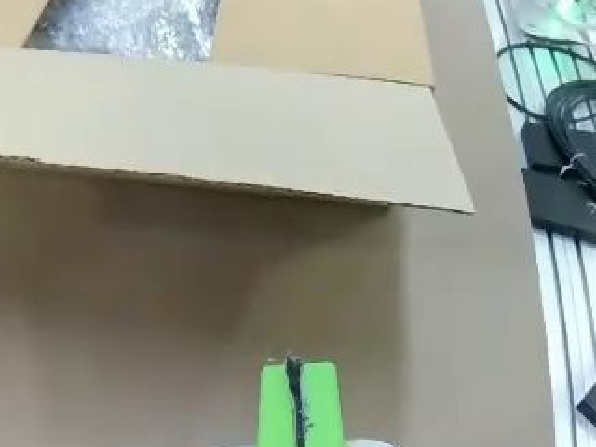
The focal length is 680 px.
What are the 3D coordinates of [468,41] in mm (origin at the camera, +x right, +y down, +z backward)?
(148, -154, -555)

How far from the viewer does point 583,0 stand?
31.47 inches

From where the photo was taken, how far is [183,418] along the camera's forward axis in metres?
0.339

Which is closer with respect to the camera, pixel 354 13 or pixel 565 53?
pixel 354 13

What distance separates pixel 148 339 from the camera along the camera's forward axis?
1.193 ft

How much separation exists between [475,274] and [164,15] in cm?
25.0

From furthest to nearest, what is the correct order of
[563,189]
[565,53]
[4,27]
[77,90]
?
[565,53] → [563,189] → [4,27] → [77,90]

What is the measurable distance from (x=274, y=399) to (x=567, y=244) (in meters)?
0.558

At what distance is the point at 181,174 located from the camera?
0.246 meters

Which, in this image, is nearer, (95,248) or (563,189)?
(95,248)

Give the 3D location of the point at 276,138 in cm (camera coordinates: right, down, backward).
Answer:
(-0.9, -3.5, -28.0)

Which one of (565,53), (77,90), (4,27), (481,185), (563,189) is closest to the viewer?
(77,90)

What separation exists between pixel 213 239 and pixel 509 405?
0.201 m

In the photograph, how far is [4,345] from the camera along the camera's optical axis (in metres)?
0.349

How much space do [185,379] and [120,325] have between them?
0.050 meters

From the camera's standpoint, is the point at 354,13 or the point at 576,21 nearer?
the point at 354,13

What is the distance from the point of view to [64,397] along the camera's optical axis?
337mm

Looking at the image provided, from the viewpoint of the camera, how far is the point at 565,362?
55.1 centimetres

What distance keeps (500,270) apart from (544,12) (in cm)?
55.7

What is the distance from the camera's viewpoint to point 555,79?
77.6cm

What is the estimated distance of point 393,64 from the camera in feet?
1.208

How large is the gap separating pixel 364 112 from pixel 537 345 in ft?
0.598

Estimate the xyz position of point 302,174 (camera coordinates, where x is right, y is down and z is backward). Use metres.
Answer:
(0.002, -0.019, -0.257)
